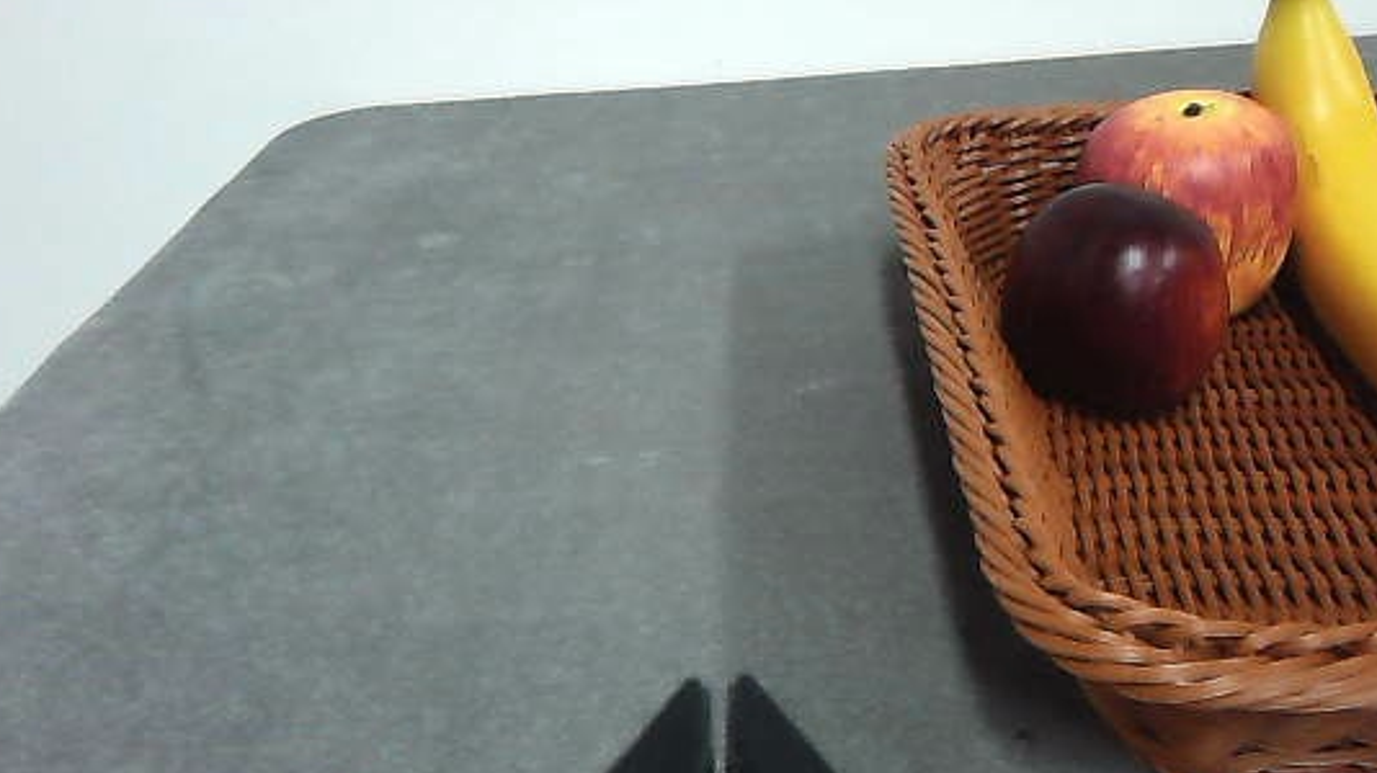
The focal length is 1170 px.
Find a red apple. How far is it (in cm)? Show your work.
Pixel: (1208, 148)
Opposite edges: (1128, 103), (1288, 244)
Span in the image = sqrt((1288 - 1128)^2 + (244 - 103)^2) = 213 px
Real span: about 6.8 cm
Distance = focal length * real span / span in the image = 1170 * 6.8 / 213 = 37.4 cm
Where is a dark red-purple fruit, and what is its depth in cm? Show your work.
Pixel: (1117, 282)
Opposite edges: (1009, 273), (1225, 323)
Span in the image = sqrt((1225 - 1009)^2 + (323 - 273)^2) = 222 px
Real span: about 6.1 cm
Distance = focal length * real span / span in the image = 1170 * 6.1 / 222 = 32.1 cm
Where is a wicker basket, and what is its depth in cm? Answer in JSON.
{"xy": [1277, 586], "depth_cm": 28.1}
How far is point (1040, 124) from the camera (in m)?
0.432
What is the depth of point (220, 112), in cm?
71.7
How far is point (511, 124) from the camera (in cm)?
68.2
